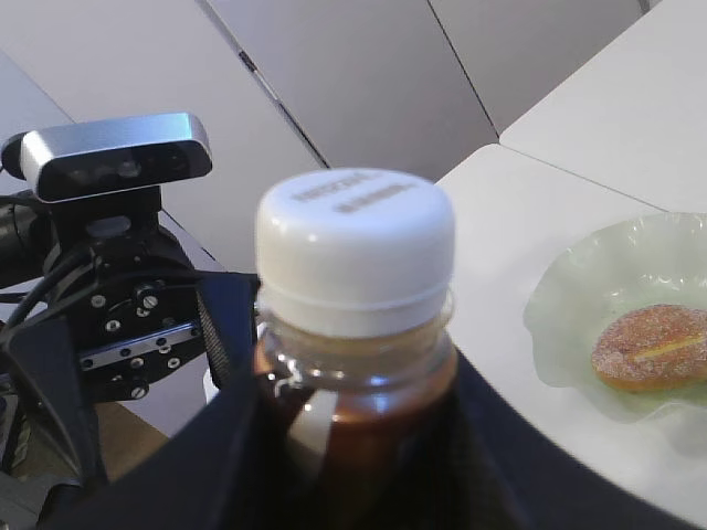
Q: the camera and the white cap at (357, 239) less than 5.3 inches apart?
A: yep
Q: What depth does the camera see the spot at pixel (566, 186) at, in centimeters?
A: Roughly 72.6 centimeters.
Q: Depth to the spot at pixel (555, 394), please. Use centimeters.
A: I'd say 52.1 centimeters.
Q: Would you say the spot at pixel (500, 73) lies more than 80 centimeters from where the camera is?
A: yep
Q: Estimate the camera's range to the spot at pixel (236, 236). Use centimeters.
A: Its depth is about 148.0 centimeters.
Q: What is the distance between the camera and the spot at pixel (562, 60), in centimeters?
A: About 144.9 centimeters from the camera.
